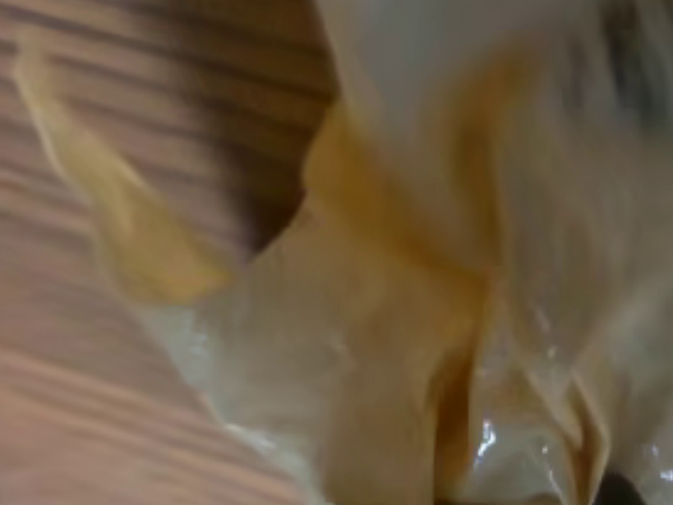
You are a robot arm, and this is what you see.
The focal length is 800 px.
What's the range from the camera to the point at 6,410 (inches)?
8.6 inches
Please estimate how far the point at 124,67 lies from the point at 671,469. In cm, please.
10.5 centimeters
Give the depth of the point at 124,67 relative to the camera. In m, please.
0.133 meters
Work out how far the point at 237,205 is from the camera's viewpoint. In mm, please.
140 millimeters
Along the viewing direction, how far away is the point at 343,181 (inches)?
4.6 inches
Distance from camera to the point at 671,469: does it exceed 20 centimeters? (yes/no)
no
